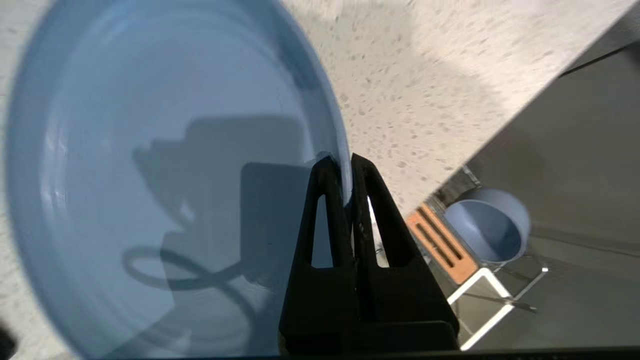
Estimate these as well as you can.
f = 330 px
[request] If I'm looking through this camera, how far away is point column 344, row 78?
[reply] ~211 mm
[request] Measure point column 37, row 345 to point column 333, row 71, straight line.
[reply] ~252 mm
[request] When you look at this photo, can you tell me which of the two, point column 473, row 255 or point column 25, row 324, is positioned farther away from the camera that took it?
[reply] point column 473, row 255
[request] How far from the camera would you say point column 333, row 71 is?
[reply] ~211 mm
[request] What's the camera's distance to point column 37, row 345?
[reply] ~200 mm
